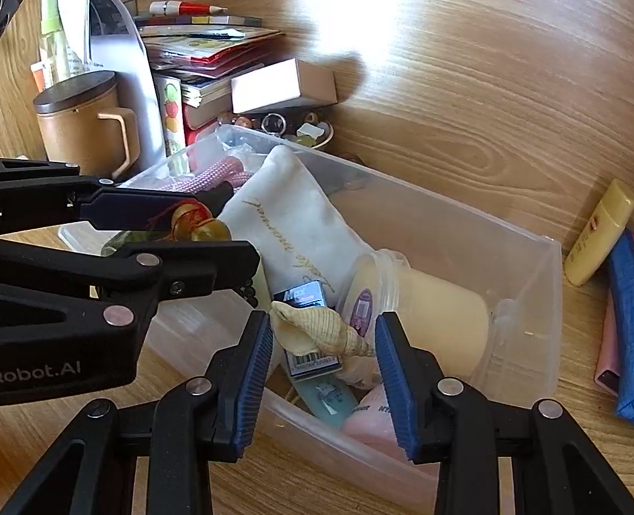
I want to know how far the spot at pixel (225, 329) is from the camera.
13.8 centimetres.
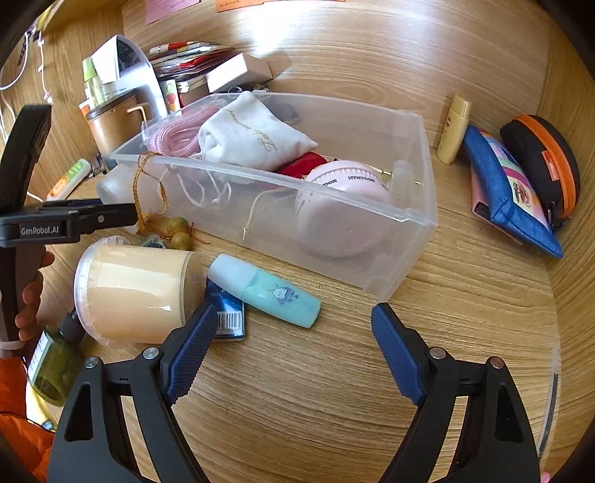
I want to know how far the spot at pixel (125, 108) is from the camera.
21.6 centimetres.
